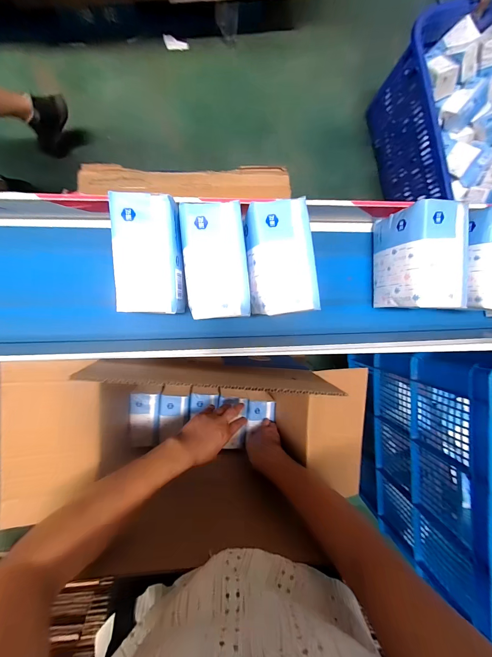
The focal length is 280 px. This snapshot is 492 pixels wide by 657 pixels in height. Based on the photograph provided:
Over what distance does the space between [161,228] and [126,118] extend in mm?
1051

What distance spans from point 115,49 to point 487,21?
1279 millimetres

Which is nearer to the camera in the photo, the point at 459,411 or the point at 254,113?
the point at 459,411

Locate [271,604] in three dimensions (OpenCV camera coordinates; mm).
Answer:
(21, 239, 251)

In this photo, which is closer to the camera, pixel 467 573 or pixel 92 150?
pixel 467 573

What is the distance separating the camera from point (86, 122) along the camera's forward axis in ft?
3.137

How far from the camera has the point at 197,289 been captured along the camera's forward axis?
11.63 inches

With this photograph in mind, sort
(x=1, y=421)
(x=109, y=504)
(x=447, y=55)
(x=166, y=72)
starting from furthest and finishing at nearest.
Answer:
(x=166, y=72)
(x=447, y=55)
(x=1, y=421)
(x=109, y=504)

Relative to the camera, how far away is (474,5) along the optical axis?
881 mm

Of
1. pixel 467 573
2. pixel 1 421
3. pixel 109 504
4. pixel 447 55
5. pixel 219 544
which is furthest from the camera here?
pixel 447 55

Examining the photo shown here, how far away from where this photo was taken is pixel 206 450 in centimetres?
45.8

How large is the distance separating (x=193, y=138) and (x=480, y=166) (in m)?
1.015

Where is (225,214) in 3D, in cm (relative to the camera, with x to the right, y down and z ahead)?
(-2.3, -11.7, 28.7)

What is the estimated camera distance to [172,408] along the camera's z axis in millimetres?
602

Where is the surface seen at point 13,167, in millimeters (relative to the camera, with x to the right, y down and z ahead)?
(-864, -595, 989)

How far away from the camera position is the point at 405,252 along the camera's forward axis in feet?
1.106

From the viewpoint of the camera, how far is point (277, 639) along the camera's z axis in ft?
0.685

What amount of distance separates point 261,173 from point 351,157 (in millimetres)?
754

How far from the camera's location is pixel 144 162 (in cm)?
112.1

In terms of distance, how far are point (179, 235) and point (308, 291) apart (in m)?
0.150

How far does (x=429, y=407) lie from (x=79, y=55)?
63.44 inches

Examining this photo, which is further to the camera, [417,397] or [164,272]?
[417,397]

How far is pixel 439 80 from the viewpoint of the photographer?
927 millimetres
